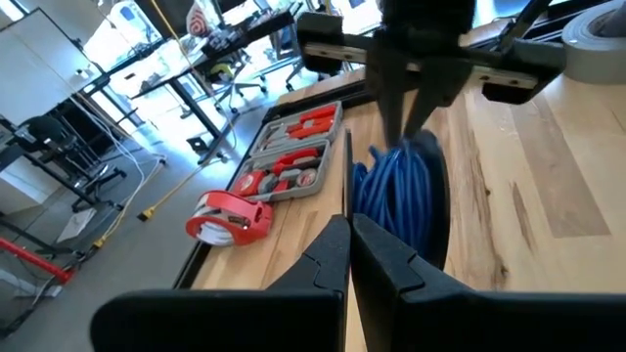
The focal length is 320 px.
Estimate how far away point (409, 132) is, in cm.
24.6
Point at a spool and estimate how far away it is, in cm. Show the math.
Pixel: (229, 221)
Opposite edges: (195, 211), (267, 232)
Apparent span = √((267 - 195)² + (232 - 211)²) = 75 px
Real span ≈ 11.9 cm
Depth = focal length × real span / apparent span = 320 × 11.9 / 75 = 50.8 cm
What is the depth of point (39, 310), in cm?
241.9
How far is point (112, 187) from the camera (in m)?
3.697
